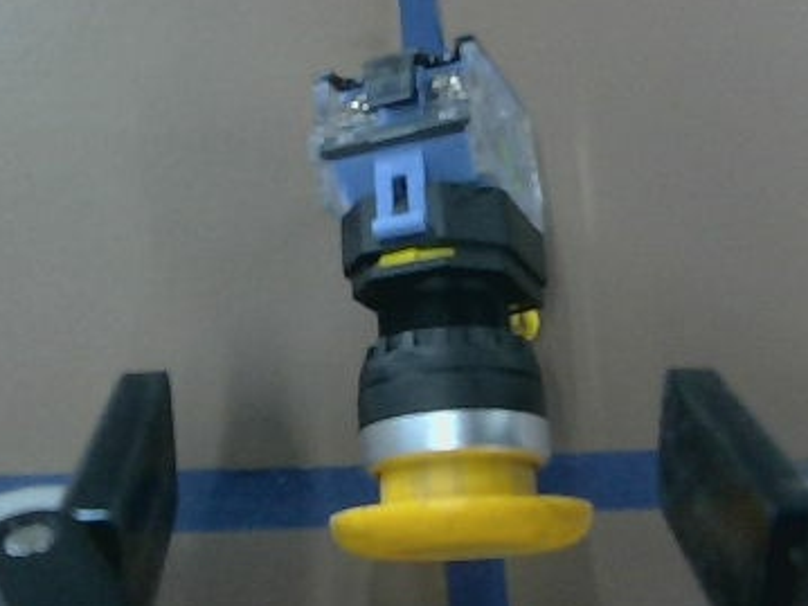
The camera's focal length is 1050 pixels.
<question>How distant is the button near (437, 282) from the gripper fingertips in metres?</question>
<answer>0.021</answer>
